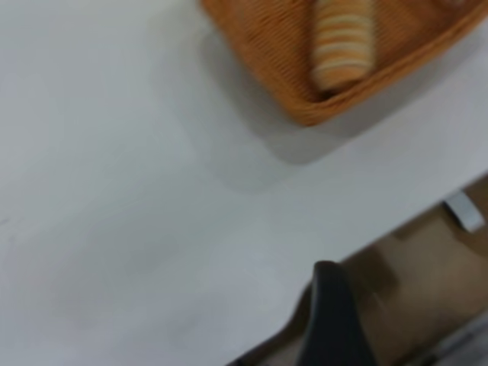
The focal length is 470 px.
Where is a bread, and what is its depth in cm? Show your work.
Pixel: (344, 42)
Edges: (311, 46), (375, 46)
Size in the image = 375 - 311 = 64 px
Actual size: about 6.5 cm
Depth = focal length * actual size / size in the image = 470 * 6.5 / 64 = 47.7 cm
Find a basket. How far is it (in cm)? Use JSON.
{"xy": [274, 60], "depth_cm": 52.1}
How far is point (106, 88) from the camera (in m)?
0.523
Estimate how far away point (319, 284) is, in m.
0.110
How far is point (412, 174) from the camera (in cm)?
48.5
